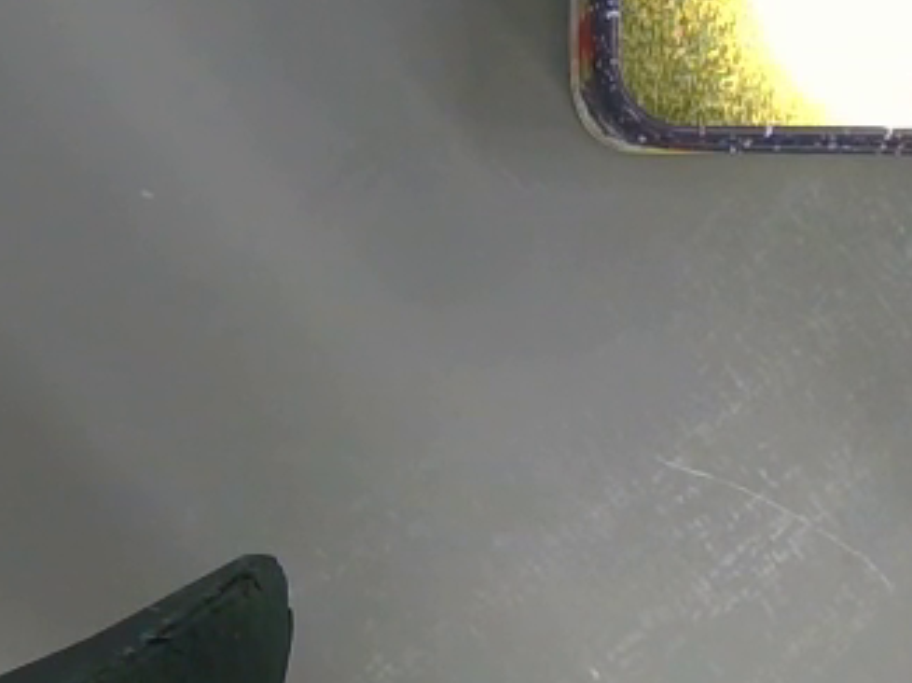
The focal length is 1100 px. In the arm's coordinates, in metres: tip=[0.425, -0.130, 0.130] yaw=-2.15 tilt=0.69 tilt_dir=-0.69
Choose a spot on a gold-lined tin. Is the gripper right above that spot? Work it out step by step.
Gold-lined tin: pixel (823, 26)
Where the gripper would land: (561, 436)
Error right in the image ≈ 0.059 m
Error up in the image ≈ 0.091 m
Image right, in the arm's axes = (cos(yaw), sin(yaw)) = (cos(-2.15), sin(-2.15)) = (-0.547, -0.837)
Image up, in the arm's axes = (-sin(yaw), cos(yaw)) = (0.837, -0.547)
Move = error right · image right + error up · image up = 0.059 · (-0.547, -0.837) + 0.091 · (0.837, -0.547) = (0.044, -0.099) m
Goal = tip + move = (0.425, -0.130) + (0.044, -0.099) = (0.469, -0.229) m
Length of the move = √(0.044² + (-0.099)²) = 0.108 m
Lined up (within 0.02 m)? 0.108 ≥ 0.02, so no
